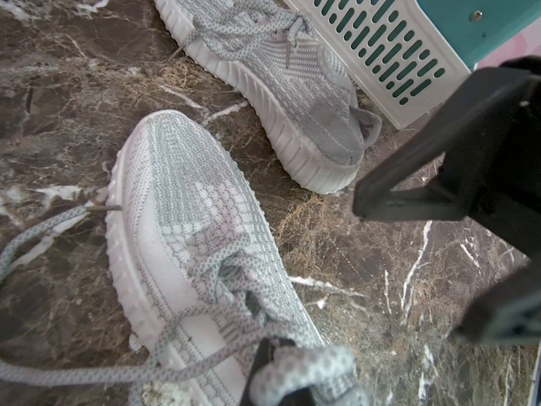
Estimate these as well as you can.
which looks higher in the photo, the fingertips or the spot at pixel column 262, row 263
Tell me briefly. In the photo, the spot at pixel column 262, row 263 appears higher than the fingertips.
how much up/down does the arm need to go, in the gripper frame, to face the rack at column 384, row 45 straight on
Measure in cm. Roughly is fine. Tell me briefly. Offset is 11 centimeters up.
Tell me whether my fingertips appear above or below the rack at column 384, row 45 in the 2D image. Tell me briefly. The fingertips appear below the rack at column 384, row 45 in the 2D image.
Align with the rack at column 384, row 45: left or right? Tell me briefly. My answer: right.
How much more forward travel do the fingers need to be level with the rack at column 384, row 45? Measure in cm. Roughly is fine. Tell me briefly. About 25 centimeters along the axis.
